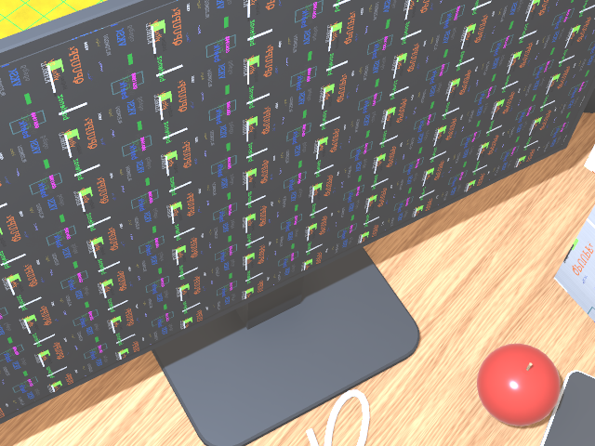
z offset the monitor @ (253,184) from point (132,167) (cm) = 8.8
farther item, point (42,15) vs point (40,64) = point (42,15)
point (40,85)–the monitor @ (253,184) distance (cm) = 20.9
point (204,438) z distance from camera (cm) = 82.3
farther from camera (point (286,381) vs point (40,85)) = point (286,381)
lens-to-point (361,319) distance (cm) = 88.9
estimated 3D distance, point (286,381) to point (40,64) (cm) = 45.2
